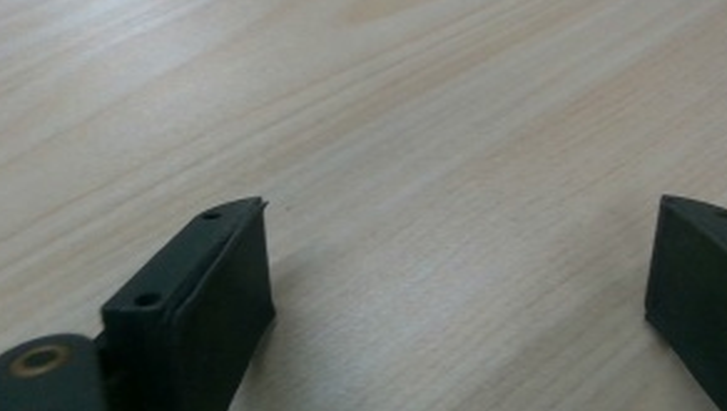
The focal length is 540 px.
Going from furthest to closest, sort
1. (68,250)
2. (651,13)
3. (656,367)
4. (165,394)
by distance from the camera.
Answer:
(651,13) > (68,250) > (656,367) > (165,394)

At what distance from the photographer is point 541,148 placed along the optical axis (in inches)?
4.84

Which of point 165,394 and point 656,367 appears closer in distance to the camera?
point 165,394

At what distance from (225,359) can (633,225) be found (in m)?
0.087

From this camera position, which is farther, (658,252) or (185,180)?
(185,180)

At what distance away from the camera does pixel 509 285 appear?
108mm

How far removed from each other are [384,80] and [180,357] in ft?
0.293

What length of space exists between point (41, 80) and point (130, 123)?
0.029m

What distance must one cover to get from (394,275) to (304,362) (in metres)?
0.024

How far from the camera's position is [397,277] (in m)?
0.111

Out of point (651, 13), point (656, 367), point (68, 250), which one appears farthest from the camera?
point (651, 13)

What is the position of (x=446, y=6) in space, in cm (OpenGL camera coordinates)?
(2.3, 5.5, -14.7)

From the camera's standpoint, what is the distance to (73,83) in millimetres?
142

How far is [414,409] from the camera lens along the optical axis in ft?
0.324

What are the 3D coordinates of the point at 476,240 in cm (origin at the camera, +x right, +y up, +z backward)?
(2.4, -0.7, -11.3)

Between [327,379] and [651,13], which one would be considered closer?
[327,379]

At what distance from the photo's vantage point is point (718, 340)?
0.237ft

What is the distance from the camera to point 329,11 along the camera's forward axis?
14.8cm

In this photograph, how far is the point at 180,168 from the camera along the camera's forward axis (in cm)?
12.7

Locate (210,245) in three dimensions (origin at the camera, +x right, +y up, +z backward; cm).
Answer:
(-2.1, -0.5, -7.6)

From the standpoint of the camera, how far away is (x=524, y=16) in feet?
0.470

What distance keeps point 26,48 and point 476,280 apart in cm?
13.1

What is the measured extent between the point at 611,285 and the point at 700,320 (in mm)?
31
